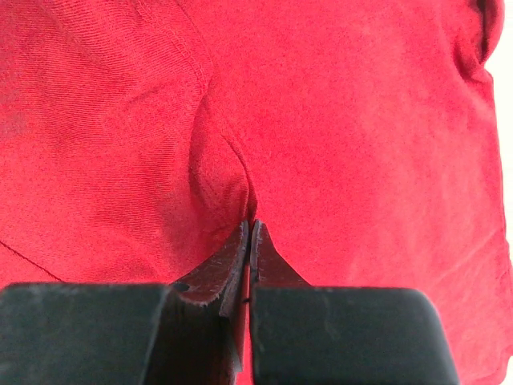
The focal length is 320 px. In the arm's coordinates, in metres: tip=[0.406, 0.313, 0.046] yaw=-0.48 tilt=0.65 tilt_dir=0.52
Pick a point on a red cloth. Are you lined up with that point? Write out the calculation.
Red cloth: at (157, 116)
Going straight down, the gripper lands at: (237, 212)
Offset right in the image ≈ -0.035 m
Offset up in the image ≈ 0.052 m
Image right, in the arm's axes = (cos(yaw), sin(yaw)) = (cos(-0.48), sin(-0.48)) = (0.887, -0.462)
Image up, in the arm's axes = (-sin(yaw), cos(yaw)) = (0.462, 0.887)
Move = offset right × image right + offset up × image up = -0.035 × (0.887, -0.462) + 0.052 × (0.462, 0.887) = (-0.007, 0.062) m
Goal = tip + move = (0.406, 0.313) + (-0.007, 0.062) = (0.399, 0.375) m
Distance to move = √((-0.007)² + 0.062²) = 0.062 m
Lined up (within 0.02 m)? 0.062 ≥ 0.02, so no
